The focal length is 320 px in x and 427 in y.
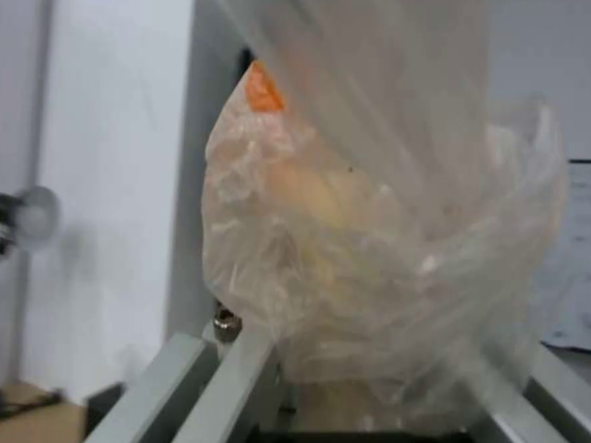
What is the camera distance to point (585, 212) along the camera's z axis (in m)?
2.176

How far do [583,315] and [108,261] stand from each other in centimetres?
279.8

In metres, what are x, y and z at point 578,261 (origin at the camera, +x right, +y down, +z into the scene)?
(1.912, 0.200, 2.190)

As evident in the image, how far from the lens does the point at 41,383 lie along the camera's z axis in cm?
94.0

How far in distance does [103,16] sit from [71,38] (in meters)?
0.128

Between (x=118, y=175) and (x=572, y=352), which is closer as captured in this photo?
(x=118, y=175)

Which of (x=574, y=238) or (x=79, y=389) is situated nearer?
(x=79, y=389)

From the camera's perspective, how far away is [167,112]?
0.839 meters

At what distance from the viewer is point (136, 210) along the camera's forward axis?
33.83 inches

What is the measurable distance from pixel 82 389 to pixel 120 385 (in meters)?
0.160

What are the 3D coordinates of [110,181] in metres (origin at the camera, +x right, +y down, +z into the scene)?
(-0.519, -0.083, 0.894)

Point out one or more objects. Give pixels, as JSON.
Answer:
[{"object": "bag", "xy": [368, 268]}]

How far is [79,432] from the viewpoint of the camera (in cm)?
80.1

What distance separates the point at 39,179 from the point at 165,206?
1.597 ft

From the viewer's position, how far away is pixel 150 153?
2.798 feet

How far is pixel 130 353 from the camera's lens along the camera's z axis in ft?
2.781

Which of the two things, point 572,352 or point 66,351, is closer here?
point 66,351

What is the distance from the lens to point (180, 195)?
838 mm
